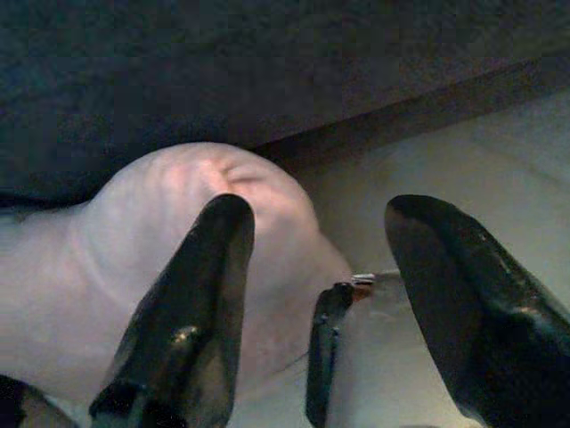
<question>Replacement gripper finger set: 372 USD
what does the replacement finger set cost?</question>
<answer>The replacement gripper finger set costs 372 USD.</answer>
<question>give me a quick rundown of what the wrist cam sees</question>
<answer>Two black gripper fingers reach in from the bottom of the frame. A pale, pinkish rounded shape with creases is on the left, and a smaller object with a dark part sits between the fingers. Behind them is a dark area at the top and a lighter plain surface to the right.</answer>
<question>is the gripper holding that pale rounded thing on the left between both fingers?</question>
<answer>No, the pale rounded thing isn't held between the two fingers.</answer>
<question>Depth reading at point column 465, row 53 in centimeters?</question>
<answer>The depth is 16.8 cm.</answer>
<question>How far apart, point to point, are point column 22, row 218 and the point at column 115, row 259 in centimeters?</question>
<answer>The distance is about 9.6 cm.</answer>
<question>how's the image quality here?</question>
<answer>Soft, grainy and fairly dim.</answer>
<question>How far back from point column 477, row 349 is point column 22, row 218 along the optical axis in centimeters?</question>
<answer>That's about 17.5 cm.</answer>
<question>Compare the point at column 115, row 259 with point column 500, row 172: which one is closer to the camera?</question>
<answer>The point at column 115, row 259, by the look of it.</answer>
